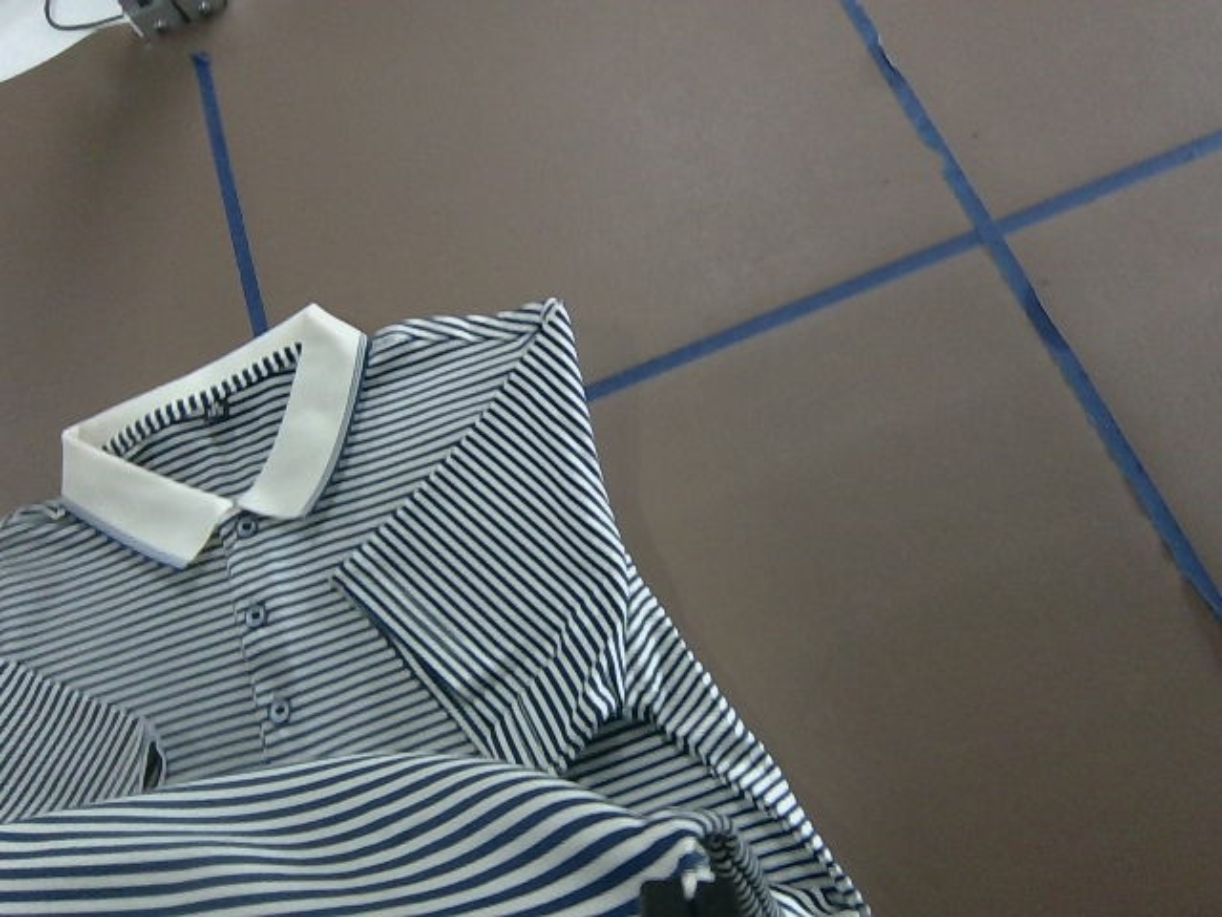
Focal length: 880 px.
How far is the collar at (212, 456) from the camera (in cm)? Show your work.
Real size ≈ 15.9 cm
Opposite edges: (88, 520), (357, 384)
Size in the image = sqrt((357 - 88)^2 + (520 - 384)^2) = 301 px
Depth = focal length * real size / size in the image = 880 * 15.9 / 301 = 46.5 cm
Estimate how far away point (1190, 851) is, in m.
0.361
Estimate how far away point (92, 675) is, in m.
0.439
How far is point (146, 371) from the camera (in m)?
0.527
